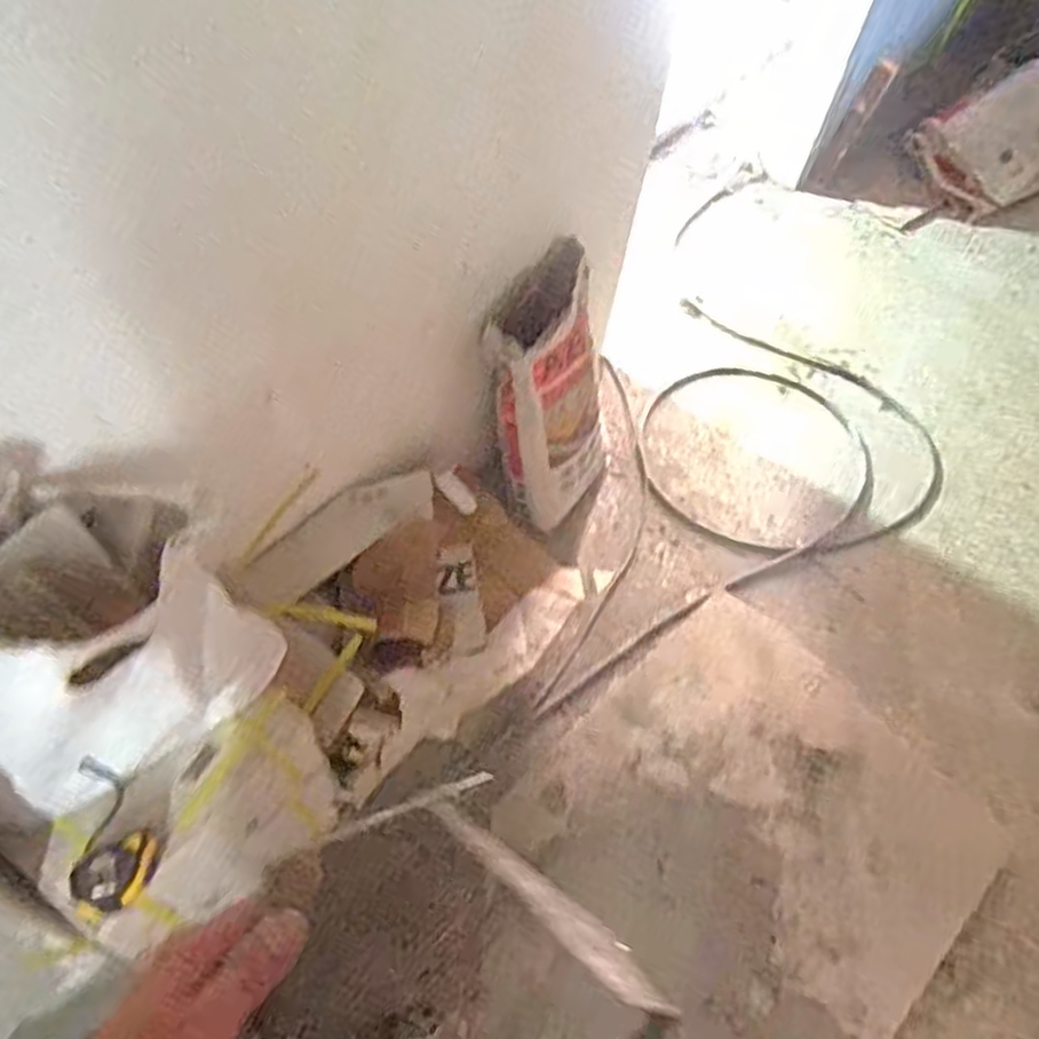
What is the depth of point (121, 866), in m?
0.827
